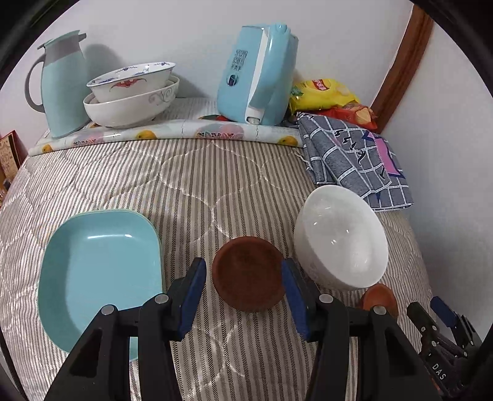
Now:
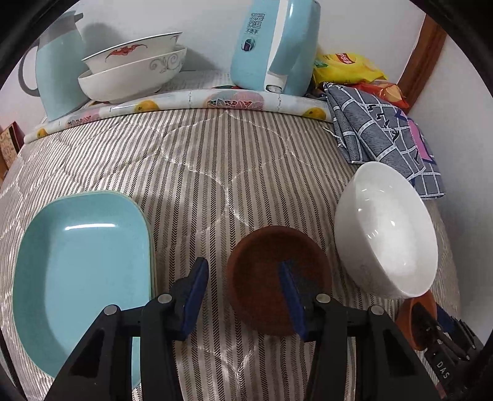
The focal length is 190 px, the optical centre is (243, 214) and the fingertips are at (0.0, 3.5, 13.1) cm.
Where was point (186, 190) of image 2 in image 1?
[182, 209]
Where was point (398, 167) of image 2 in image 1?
[355, 186]
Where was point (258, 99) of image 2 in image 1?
[238, 131]
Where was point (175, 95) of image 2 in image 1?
[170, 126]
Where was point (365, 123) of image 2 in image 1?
[329, 149]
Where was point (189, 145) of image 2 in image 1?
[183, 172]
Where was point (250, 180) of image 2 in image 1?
[230, 202]
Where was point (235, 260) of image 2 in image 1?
[219, 260]
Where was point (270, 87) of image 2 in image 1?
[250, 118]
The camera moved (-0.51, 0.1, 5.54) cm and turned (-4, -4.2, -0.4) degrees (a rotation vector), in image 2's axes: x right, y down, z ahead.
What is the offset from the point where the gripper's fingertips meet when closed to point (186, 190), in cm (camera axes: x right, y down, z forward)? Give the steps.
Same point in image 1: (182, 209)
Lens distortion: too large to triangulate
Estimated depth: about 16.6 cm
Right of the camera: about -5.1 cm
Down from the camera: about -2.2 cm
From the fingertips = (right, down, depth) - fingertips = (-5.1, -2.2, 16.6) - (0.0, 3.5, 13.1) = (-5.1, -5.7, 3.5) cm
Would the fingertips close on that exact spot? no
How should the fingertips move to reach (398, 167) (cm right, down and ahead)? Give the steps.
Same point in image 1: (355, 186)
Lens distortion: too large to triangulate
Estimated depth: about 16.1 cm
Right of the camera: about 18.1 cm
Down from the camera: about -5.4 cm
From the fingertips = (right, down, depth) - fingertips = (18.1, -5.4, 16.1) - (0.0, 3.5, 13.1) = (18.1, -8.9, 3.0) cm
Would the fingertips close on that exact spot? no
